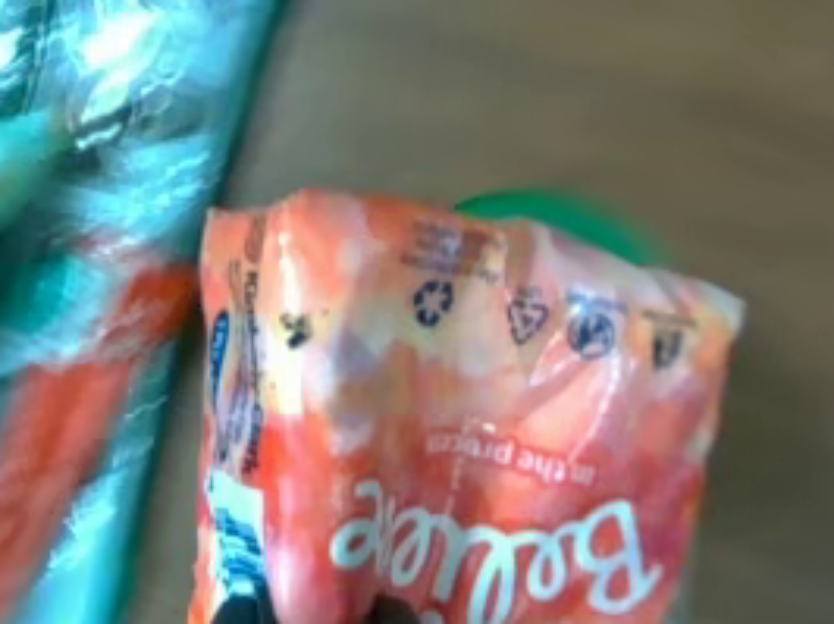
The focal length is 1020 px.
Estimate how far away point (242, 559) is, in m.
0.094
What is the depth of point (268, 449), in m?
0.090
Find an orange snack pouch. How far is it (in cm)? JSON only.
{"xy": [465, 384], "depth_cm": 9.7}
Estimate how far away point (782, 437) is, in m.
0.272
